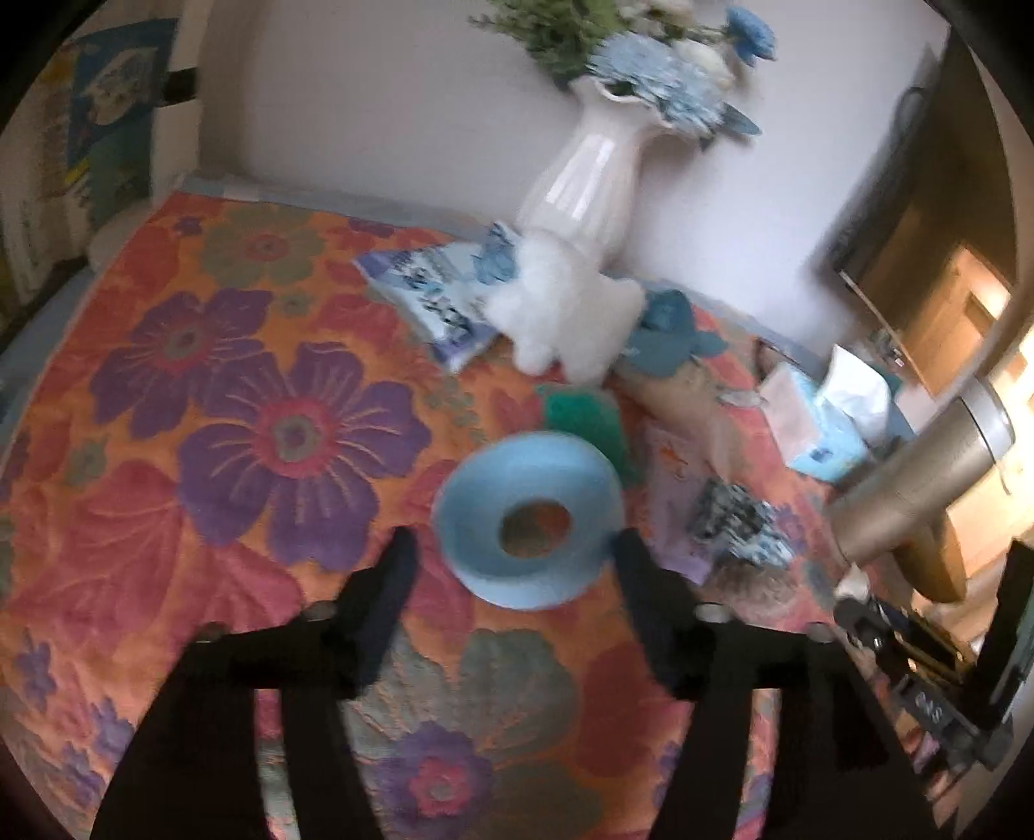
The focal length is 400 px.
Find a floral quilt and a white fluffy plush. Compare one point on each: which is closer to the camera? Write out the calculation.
Floral quilt: pixel (234, 424), depth ≈ 14.3 cm
White fluffy plush: pixel (561, 310), depth ≈ 19.4 cm
Comparison: 14.3 < 19.4
Answer: floral quilt
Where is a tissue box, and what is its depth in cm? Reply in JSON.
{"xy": [820, 441], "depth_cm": 25.0}
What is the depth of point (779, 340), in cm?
52.2
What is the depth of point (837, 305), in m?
0.511
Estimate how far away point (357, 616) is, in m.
0.074
